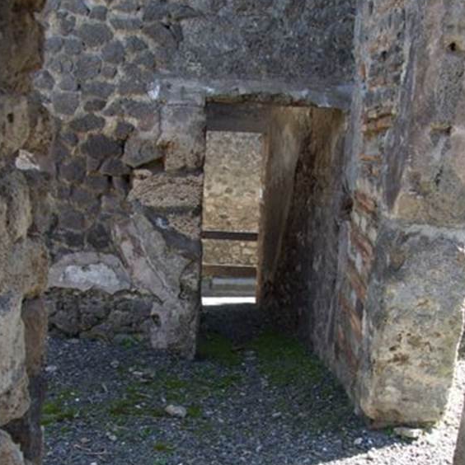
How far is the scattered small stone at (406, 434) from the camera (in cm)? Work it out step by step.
Endpoints: (392, 432), (422, 434)
Physical size ≈ 17.3 cm
Apparent size = √((422 − 392)² + (434 − 432)²) = 30 px
Focal length ≈ 750 px
Distance from the camera = focal length × physical size / apparent size = 750 × 17.3 / 30 = 432.5 cm
